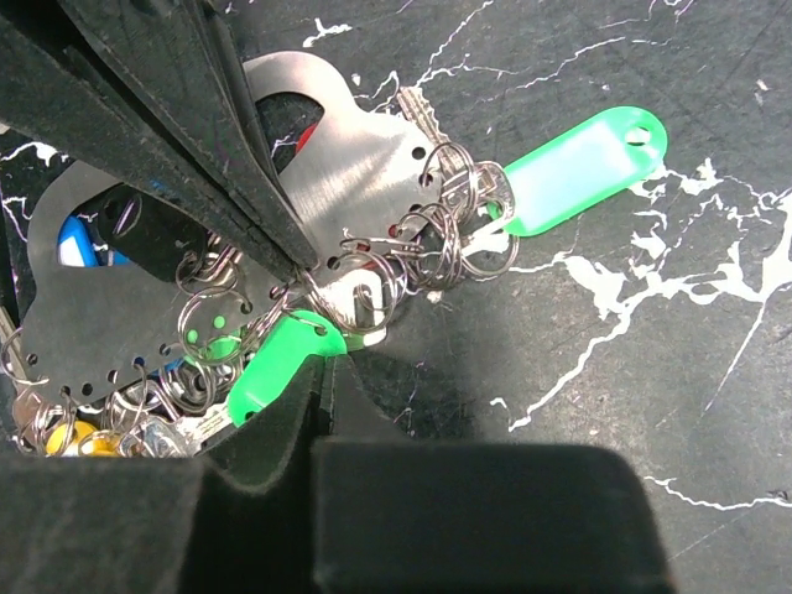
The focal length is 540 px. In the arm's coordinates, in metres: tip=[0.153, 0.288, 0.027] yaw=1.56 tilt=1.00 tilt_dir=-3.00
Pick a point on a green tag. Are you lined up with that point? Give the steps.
Green tag: at (303, 337)
Going straight down, the gripper lands at: (339, 365)
Error right in the image ≈ -0.006 m
Error up in the image ≈ 0.008 m
Image right, in the arm's axes = (cos(yaw), sin(yaw)) = (cos(1.56), sin(1.56)) = (0.011, 1.000)
Image up, in the arm's axes = (-sin(yaw), cos(yaw)) = (-1.000, 0.011)
Move = error right * image right + error up * image up = -0.006 * (0.011, 1.000) + 0.008 * (-1.000, 0.011) = (-0.008, -0.006) m
Target = tip + move = (0.153, 0.288) + (-0.008, -0.006) = (0.145, 0.282) m
Length of the move = sqrt((-0.008)^2 + (-0.006)^2) = 0.010 m
Lined up (within 0.02 m)? 0.010 < 0.02, so yes
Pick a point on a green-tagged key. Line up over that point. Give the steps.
Green-tagged key: at (609, 151)
Going straight down, the gripper lands at: (339, 365)
Error right in the image ≈ 0.078 m
Error up in the image ≈ 0.058 m
Image right, in the arm's axes = (cos(yaw), sin(yaw)) = (cos(1.56), sin(1.56)) = (0.011, 1.000)
Image up, in the arm's axes = (-sin(yaw), cos(yaw)) = (-1.000, 0.011)
Move = error right * image right + error up * image up = 0.078 * (0.011, 1.000) + 0.058 * (-1.000, 0.011) = (-0.057, 0.079) m
Target = tip + move = (0.153, 0.288) + (-0.057, 0.079) = (0.096, 0.367) m
Length of the move = sqrt((-0.057)^2 + 0.079^2) = 0.097 m
Lined up before moving (within 0.02 m)? 0.097 >= 0.02, so no
